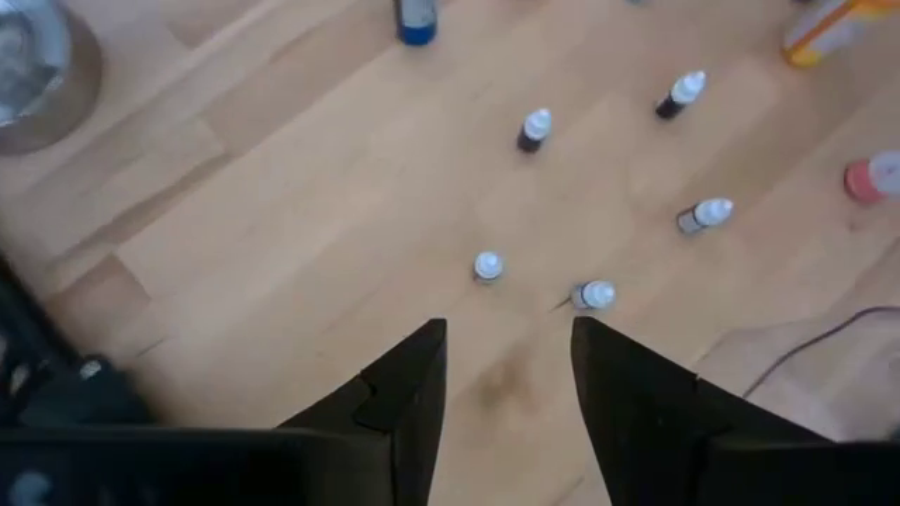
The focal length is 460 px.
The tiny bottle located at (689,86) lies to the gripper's right.
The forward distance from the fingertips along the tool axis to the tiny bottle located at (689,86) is two hundred forty-nine millimetres.
